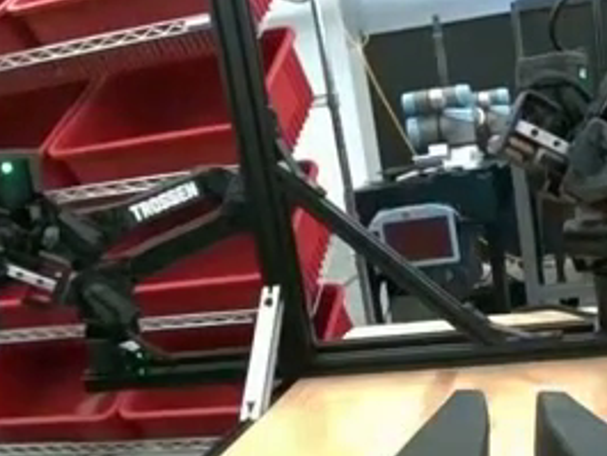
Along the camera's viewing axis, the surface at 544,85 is 62.9 centimeters out.
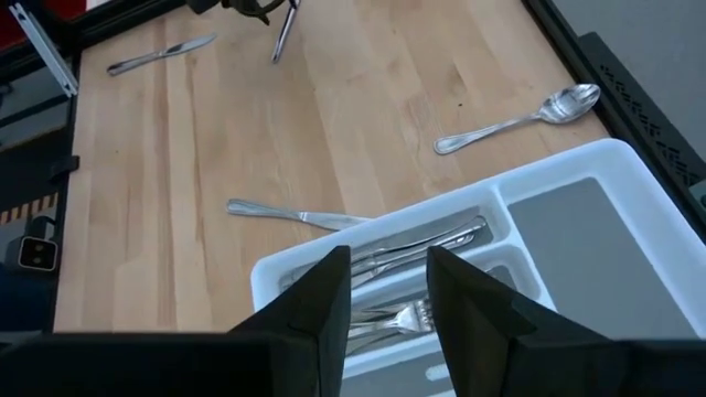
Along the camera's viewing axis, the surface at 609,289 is 32.2 centimeters out.
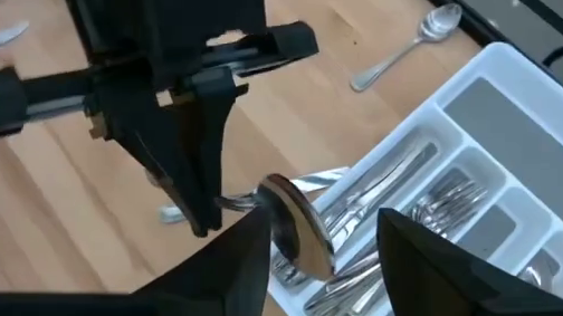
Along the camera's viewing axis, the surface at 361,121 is 43.5 centimeters out.
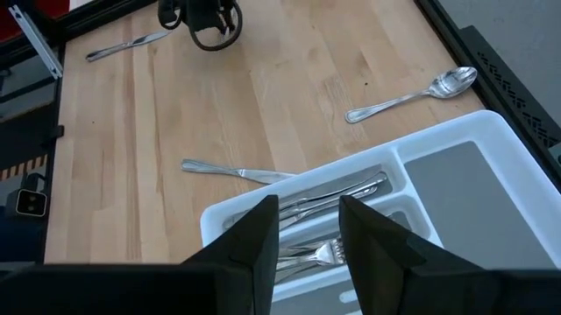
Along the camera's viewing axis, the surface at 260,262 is 6.9 centimeters out.
